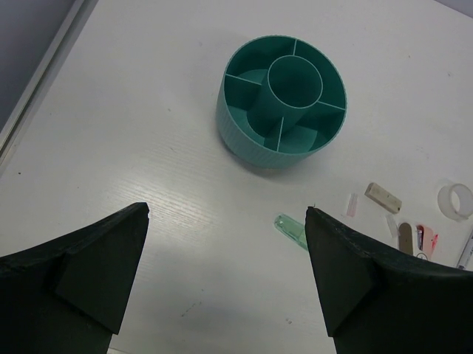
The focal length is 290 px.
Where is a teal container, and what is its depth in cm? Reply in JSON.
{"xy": [281, 103], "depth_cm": 29.6}
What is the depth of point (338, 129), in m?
0.333
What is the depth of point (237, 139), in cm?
33.1
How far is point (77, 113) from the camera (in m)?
0.372
